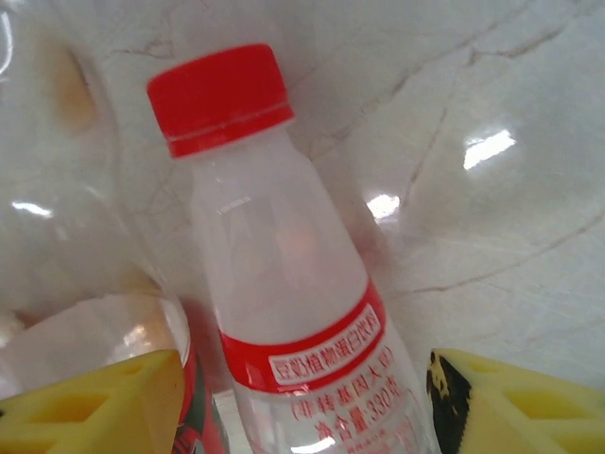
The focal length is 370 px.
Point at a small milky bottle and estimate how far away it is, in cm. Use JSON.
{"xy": [284, 265], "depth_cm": 8.2}
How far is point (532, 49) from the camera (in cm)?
8.5
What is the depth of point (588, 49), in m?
0.08
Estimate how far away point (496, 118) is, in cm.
9.3
